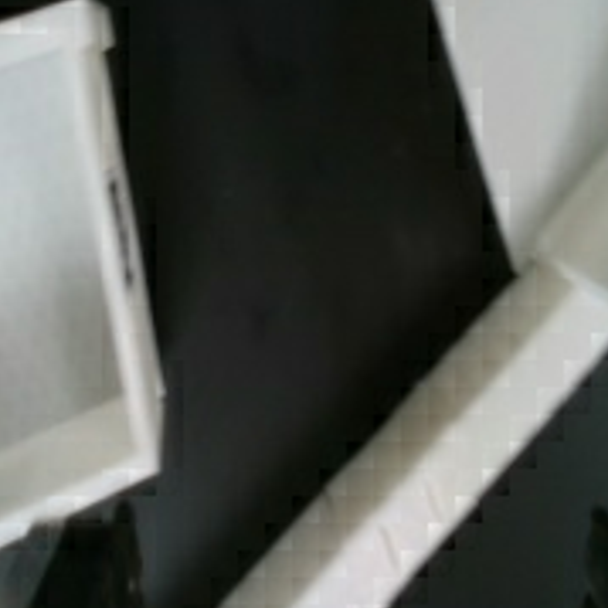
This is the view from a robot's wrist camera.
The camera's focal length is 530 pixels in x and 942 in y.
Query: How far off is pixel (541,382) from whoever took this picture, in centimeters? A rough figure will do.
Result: 22 centimeters or so.
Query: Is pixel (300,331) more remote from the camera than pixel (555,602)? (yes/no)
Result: No
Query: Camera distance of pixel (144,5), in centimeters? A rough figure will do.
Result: About 20 centimeters from the camera.
